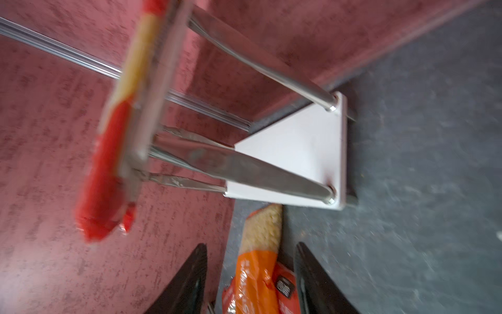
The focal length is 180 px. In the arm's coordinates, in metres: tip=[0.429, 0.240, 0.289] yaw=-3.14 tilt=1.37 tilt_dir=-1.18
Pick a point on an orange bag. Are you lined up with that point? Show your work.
Orange bag: at (255, 290)
Going straight down, the gripper lands at: (455, 275)
Offset right in the image: about -0.310 m
Offset up in the image: about -0.003 m
Image right, in the arm's axes = (cos(yaw), sin(yaw)) = (cos(-3.14), sin(-3.14)) = (-1.000, -0.002)
Image up, in the arm's axes = (-sin(yaw), cos(yaw)) = (0.002, -1.000)
Move = offset right * image right + offset up * image up = -0.310 * (-1.000, -0.002) + (-0.003) * (0.002, -1.000) = (0.310, 0.004) m
Target = tip + move = (0.429, 0.240) + (0.310, 0.004) = (0.739, 0.244) m
Distance to move = sqrt(0.310^2 + 0.004^2) = 0.310 m
Lined up (within 0.02 m)? 0.310 >= 0.02, so no
